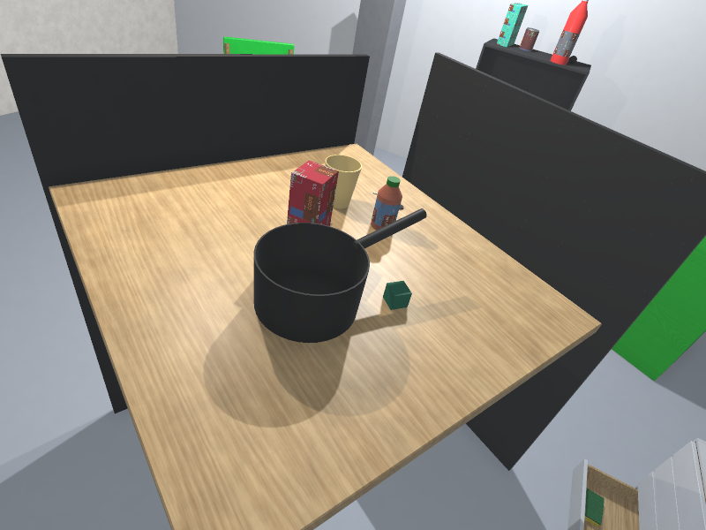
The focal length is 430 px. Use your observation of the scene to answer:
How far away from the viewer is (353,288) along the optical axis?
2.290ft

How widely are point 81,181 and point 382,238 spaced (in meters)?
0.740

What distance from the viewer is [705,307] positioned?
188.0cm

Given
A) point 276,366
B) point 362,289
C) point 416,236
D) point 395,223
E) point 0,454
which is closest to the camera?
point 276,366

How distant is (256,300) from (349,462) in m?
0.308

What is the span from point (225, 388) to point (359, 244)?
0.335 m

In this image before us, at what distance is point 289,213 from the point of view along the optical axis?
0.902 meters

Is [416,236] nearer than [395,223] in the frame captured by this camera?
No

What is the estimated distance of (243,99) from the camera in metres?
1.134

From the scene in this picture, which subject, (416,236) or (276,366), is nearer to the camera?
(276,366)

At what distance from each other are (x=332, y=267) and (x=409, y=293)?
16.4 cm

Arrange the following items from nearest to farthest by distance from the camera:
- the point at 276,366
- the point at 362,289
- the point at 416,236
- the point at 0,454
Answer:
the point at 276,366, the point at 362,289, the point at 416,236, the point at 0,454

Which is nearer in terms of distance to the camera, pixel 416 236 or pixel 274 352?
pixel 274 352

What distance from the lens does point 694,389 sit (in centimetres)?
214.2

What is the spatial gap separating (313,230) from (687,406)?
2187mm

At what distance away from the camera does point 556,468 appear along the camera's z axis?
1684 mm

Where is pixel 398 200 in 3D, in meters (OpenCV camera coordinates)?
(0.105, -0.148, 0.998)

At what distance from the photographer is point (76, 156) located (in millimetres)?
983

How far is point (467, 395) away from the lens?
28.10 inches

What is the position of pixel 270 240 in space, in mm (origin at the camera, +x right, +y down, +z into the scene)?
(-151, -44, 791)

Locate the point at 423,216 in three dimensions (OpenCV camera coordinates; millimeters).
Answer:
(141, -97, 867)

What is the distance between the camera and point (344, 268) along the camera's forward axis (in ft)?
2.794

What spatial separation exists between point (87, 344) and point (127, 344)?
1.320m
